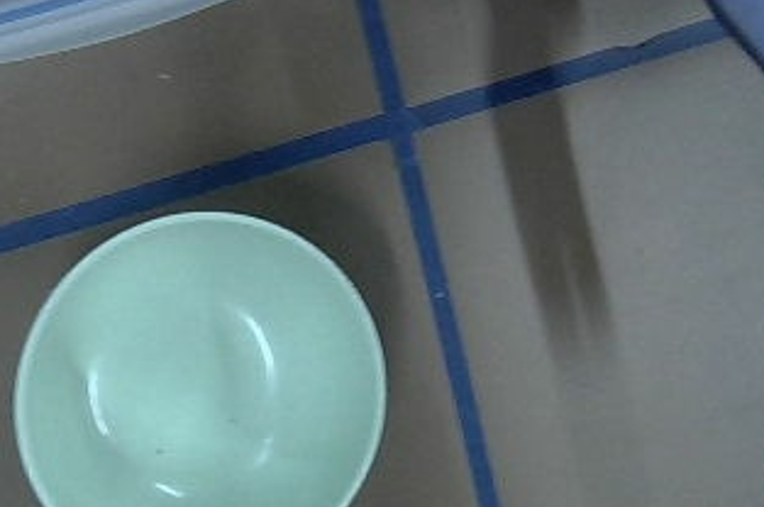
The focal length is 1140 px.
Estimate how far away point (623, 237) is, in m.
0.504
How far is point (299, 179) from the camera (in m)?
0.464
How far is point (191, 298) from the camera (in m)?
0.444
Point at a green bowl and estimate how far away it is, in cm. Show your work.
Position in the image: (201, 366)
Edge pixels: (15, 398), (384, 398)
Span in pixels = 384 - 15 = 369 px
Real span ≈ 13.5 cm
Distance from the camera = focal length · real span / span in pixels = 1140 · 13.5 / 369 = 41.7 cm
